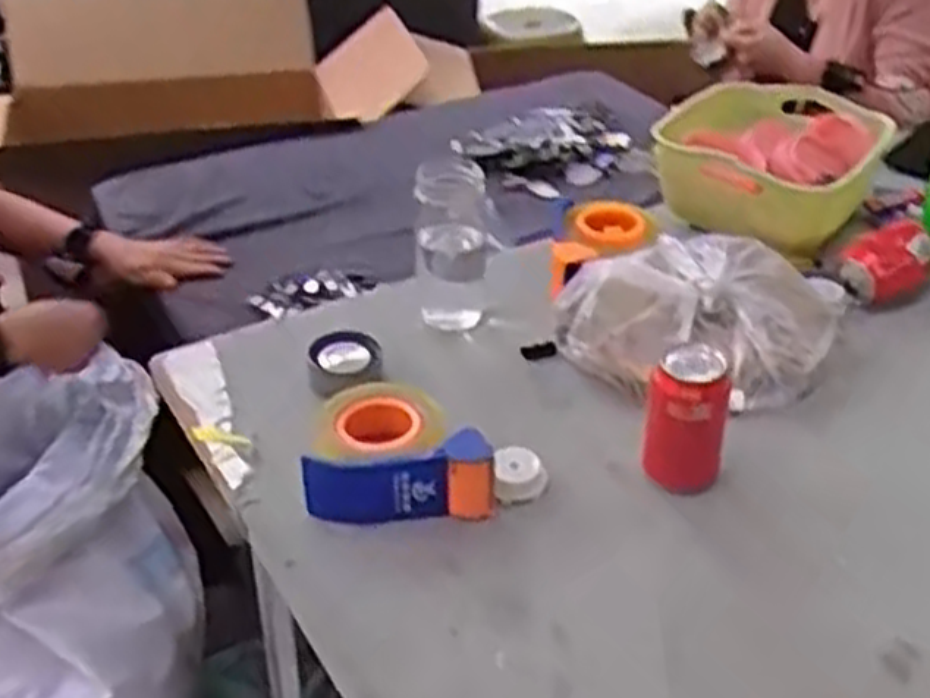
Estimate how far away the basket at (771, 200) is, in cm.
122.6
